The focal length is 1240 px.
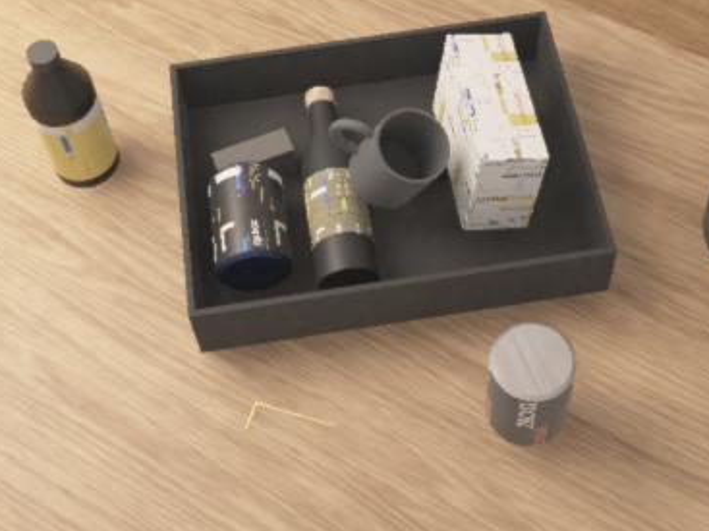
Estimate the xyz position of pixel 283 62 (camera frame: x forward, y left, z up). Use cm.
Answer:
(130.5, 7.5, 21.4)

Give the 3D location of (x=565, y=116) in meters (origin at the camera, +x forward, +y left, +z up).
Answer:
(1.257, -0.214, 0.151)

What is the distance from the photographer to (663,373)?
1.17 m

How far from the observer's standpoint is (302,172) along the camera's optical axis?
4.127ft

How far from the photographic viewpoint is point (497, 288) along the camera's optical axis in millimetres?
1180

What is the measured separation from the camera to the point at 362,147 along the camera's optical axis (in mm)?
1192

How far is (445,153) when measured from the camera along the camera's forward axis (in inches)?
45.95

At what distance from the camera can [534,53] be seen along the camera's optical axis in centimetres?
135.0

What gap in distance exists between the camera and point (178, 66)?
4.233 feet

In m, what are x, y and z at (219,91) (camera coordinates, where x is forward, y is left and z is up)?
(1.332, 0.145, 0.187)

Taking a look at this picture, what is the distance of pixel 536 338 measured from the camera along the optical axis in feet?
3.52

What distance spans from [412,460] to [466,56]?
0.39 metres

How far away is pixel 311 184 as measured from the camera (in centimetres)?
123.2
